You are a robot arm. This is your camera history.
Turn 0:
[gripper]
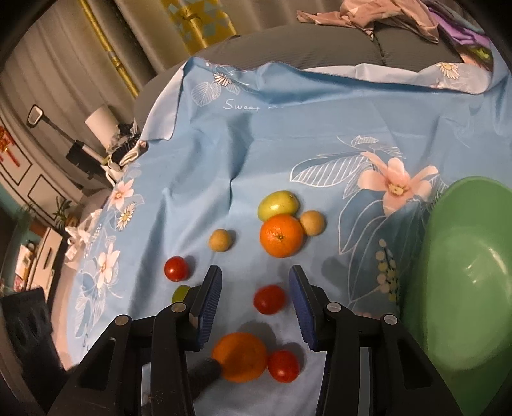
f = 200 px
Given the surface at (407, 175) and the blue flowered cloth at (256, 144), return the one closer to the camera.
the surface at (407, 175)
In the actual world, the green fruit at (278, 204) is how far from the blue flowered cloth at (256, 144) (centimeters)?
approximately 16.4 cm
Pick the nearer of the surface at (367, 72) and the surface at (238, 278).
the surface at (238, 278)
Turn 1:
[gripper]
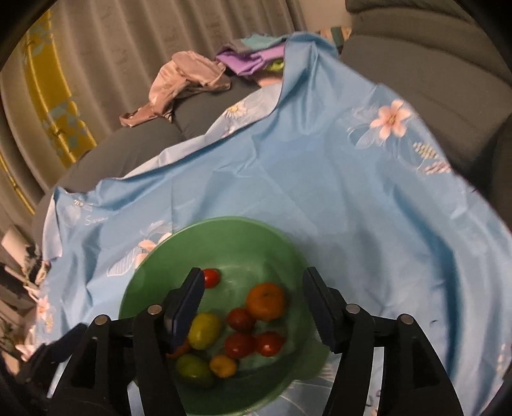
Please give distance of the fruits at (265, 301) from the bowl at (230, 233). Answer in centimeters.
approximately 8.7 cm
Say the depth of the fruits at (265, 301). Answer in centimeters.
approximately 18.2 cm
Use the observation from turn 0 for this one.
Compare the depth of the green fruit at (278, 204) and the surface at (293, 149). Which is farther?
the surface at (293, 149)
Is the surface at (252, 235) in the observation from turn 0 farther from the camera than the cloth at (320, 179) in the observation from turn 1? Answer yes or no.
no
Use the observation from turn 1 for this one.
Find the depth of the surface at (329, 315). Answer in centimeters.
approximately 7.1 cm
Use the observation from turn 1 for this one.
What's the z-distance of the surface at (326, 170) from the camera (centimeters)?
approximately 35.7 cm
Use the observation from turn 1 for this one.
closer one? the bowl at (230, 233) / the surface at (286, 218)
the bowl at (230, 233)
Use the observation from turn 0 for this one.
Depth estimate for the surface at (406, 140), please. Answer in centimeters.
approximately 21.7 cm
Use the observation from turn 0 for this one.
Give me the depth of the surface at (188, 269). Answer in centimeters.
approximately 22.2 cm
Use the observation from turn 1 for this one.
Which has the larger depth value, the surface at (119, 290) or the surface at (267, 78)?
the surface at (267, 78)
